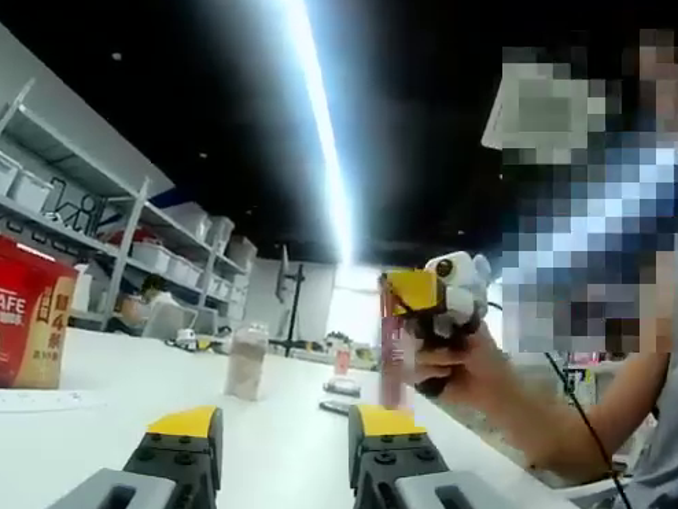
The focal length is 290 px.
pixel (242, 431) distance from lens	34 centimeters
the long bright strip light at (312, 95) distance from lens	188 centimeters
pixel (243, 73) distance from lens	176 centimeters
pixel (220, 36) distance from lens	142 centimeters
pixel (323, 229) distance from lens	424 centimeters
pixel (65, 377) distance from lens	26 centimeters
